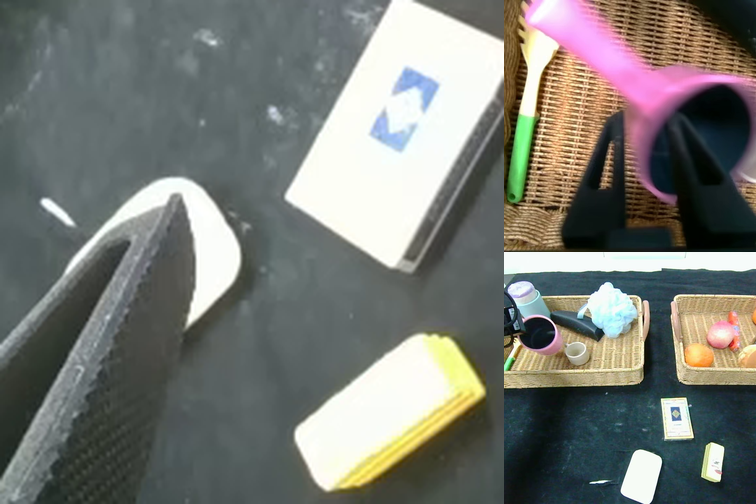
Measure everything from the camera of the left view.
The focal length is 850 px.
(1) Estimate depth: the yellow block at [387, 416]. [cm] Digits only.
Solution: 30.5
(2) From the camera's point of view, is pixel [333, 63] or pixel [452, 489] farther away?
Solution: pixel [333, 63]
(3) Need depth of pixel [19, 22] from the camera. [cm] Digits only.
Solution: 51.5
